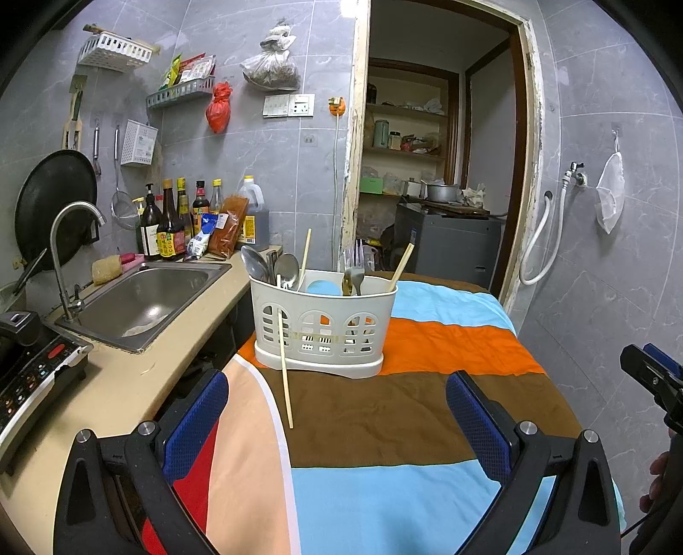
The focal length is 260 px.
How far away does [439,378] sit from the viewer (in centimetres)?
34.5

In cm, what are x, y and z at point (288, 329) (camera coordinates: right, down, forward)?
(-6.1, 4.0, 32.2)

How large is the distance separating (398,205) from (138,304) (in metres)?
1.510

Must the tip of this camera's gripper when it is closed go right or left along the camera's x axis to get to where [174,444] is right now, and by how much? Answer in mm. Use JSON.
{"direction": "left", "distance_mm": 49}

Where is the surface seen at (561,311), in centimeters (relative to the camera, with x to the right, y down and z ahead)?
(84.7, 5.2, 72.9)

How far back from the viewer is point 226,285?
1.913 feet

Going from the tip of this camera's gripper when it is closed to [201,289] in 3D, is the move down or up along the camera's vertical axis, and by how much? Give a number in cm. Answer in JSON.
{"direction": "up", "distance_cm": 5.2}

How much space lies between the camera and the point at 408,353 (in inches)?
15.83

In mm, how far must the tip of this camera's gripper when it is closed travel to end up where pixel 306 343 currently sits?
203

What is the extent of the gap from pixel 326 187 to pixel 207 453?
0.812 metres

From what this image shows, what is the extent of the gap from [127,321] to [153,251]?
9.95 inches

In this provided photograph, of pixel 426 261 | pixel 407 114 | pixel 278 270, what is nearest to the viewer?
pixel 278 270

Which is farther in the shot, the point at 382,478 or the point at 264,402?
the point at 264,402

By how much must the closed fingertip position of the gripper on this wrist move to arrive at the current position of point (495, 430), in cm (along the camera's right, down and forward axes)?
(5.0, 0.7, -6.7)

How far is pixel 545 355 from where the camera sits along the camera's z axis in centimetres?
79.3

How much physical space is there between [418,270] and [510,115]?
1.087m

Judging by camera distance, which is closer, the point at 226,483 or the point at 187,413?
the point at 187,413

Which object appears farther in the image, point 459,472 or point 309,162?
point 309,162

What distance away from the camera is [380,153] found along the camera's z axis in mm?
1927

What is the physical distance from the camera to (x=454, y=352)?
1.342 ft

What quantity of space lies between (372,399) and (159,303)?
73.4cm

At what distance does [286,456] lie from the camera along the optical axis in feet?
0.754

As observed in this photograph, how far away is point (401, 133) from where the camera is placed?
1.831 m

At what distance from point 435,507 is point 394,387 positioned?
0.177 meters

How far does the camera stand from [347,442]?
252 mm

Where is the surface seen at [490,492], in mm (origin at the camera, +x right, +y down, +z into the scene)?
(156, 199, 178)

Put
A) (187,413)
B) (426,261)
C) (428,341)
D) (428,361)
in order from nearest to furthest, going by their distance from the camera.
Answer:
(187,413) < (428,361) < (428,341) < (426,261)
